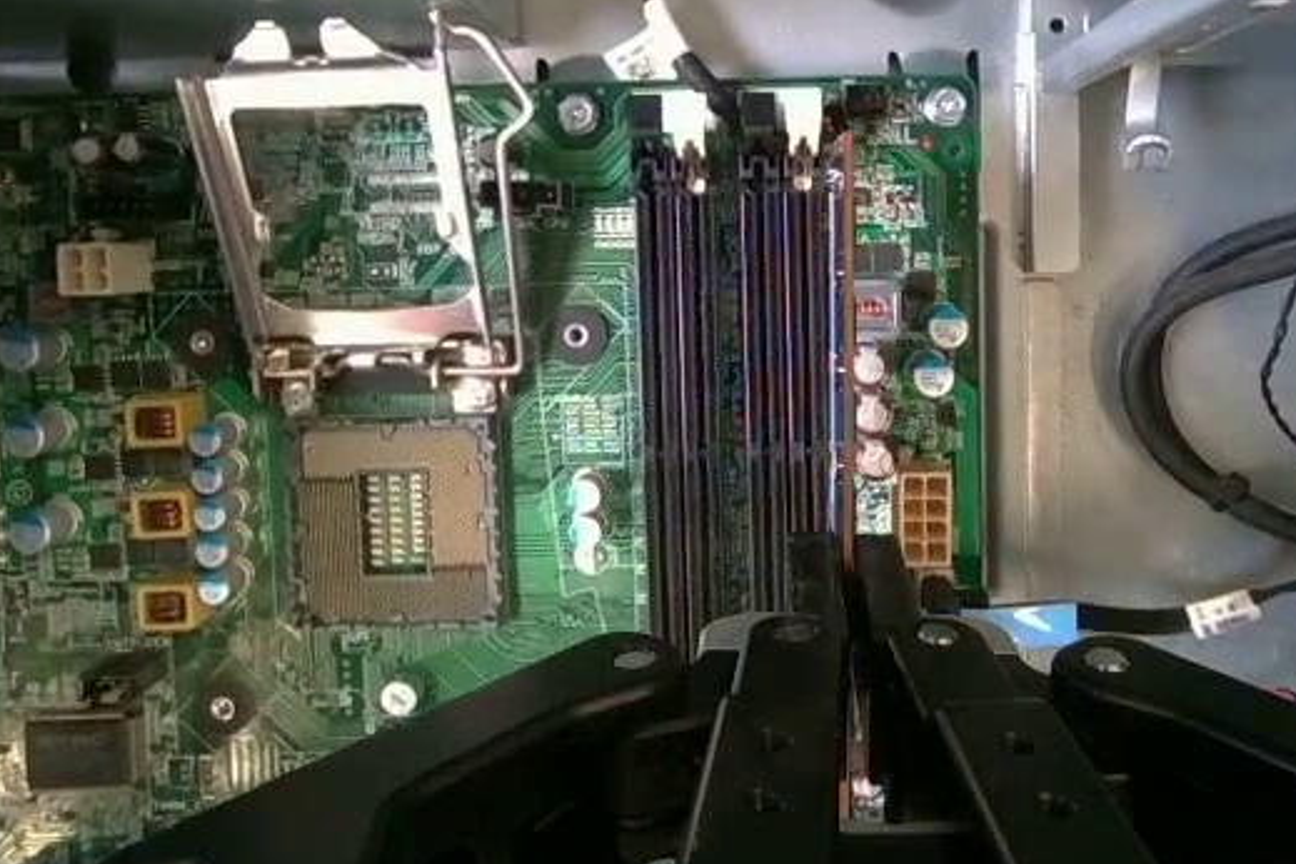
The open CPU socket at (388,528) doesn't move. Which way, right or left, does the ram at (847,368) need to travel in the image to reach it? left
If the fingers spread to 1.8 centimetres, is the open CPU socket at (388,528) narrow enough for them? no
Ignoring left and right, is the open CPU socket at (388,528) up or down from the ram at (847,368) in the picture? down
